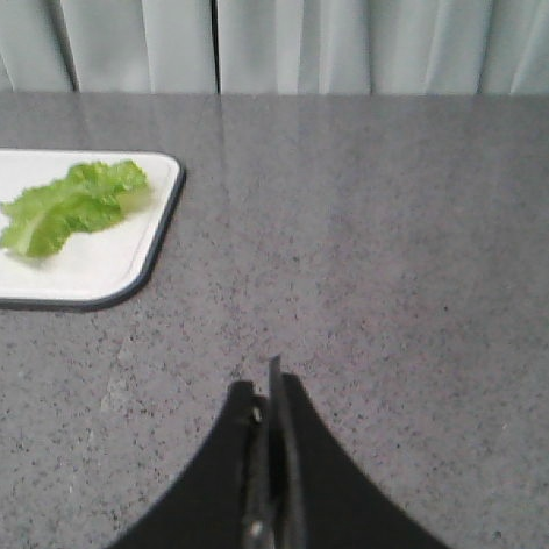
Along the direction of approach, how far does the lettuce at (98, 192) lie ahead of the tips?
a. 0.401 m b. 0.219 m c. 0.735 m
a

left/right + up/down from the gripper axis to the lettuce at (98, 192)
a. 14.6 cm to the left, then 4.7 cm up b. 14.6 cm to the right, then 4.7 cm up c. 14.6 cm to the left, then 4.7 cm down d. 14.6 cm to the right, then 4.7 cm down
c

